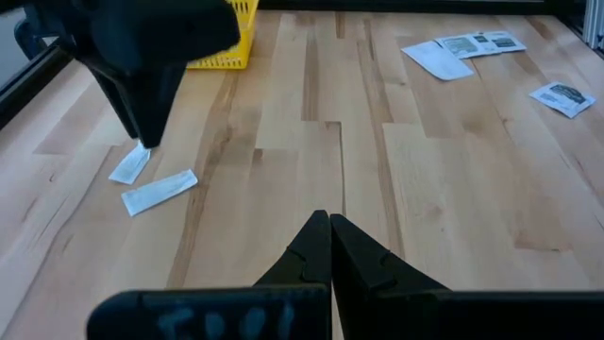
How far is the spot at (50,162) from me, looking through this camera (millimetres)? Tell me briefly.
291 millimeters, roughly.
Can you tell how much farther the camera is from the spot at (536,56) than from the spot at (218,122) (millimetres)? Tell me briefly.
Around 89 millimeters, I think.
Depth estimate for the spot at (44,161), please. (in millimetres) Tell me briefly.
Maybe 291 millimeters.
